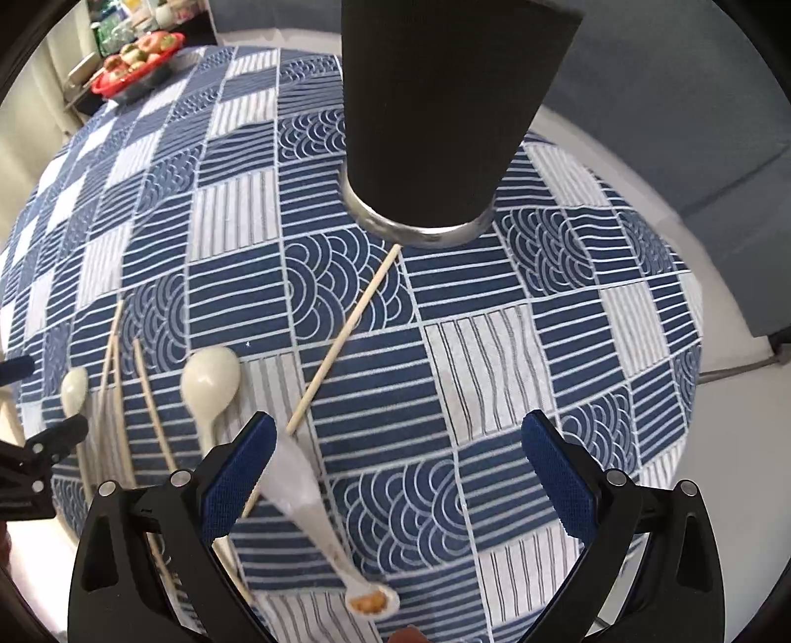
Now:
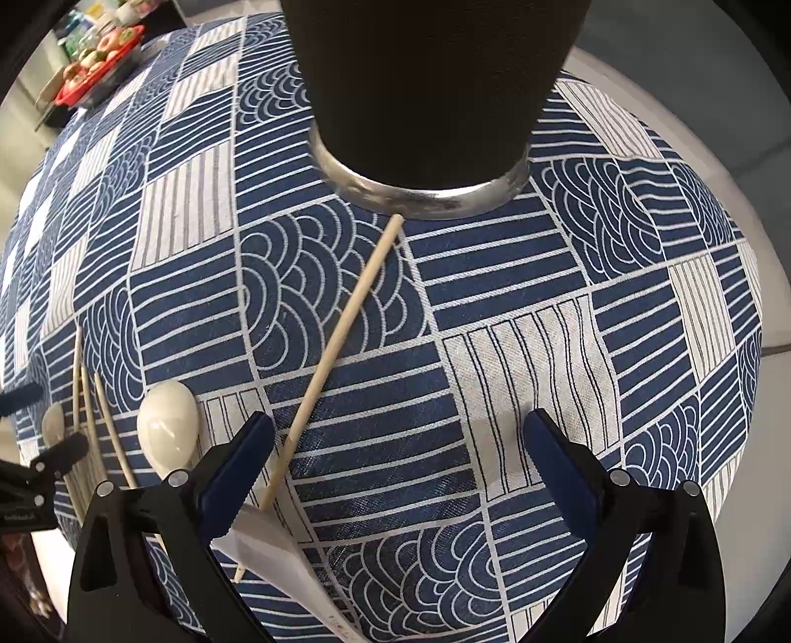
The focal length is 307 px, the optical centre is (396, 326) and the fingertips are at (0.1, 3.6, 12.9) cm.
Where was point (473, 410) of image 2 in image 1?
[443, 374]
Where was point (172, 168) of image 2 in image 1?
[222, 181]
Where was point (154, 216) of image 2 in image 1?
[207, 218]
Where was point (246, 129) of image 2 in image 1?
[287, 162]
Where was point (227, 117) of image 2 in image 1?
[270, 148]
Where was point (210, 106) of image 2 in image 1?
[255, 134]
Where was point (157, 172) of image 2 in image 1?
[208, 182]
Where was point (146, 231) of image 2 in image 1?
[199, 229]
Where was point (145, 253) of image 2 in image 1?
[199, 248]
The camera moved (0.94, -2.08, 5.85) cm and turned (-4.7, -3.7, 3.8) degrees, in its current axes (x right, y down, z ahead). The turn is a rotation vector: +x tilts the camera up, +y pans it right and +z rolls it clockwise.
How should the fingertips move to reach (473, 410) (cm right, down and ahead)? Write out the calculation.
Same point in image 1: (443, 374)
Lens distortion: small
Without the rotation = (443, 374) rotated by (4.7, 3.7, -3.8) degrees = (465, 345)
Shift in y = 345 − 410 = -65 px
Pixels from centre = 345 − 326 = 19 px
Depth = (focal length × move down − pixels from centre × move ahead) ÷ shift = (307 × (-2.08) − 19 × 5.85) ÷ (-65) = (-638.56 − 111.15) ÷ (-65) = -749.71 ÷ (-65) = 11.5 cm
Right of the camera ≈ 3.1 cm
Down from the camera ≈ 3.3 cm
Offset = (right, down, depth) − fingertips = (3.1, 3.3, 11.5) − (0.1, 3.6, 12.9) = (3.0, -0.3, -1.4) cm
Between the fingers? maybe
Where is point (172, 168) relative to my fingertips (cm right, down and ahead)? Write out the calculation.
Same point in image 1: (222, 181)
Lens distortion: too large to triangulate
Depth by eye ≈ 14.0 cm
Right of the camera ≈ -14.7 cm
Down from the camera ≈ -10.4 cm
Offset = (right, down, depth) − fingertips = (-14.7, -10.4, 14.0) − (0.1, 3.6, 12.9) = (-14.8, -14.0, 1.1) cm
Between the fingers? no
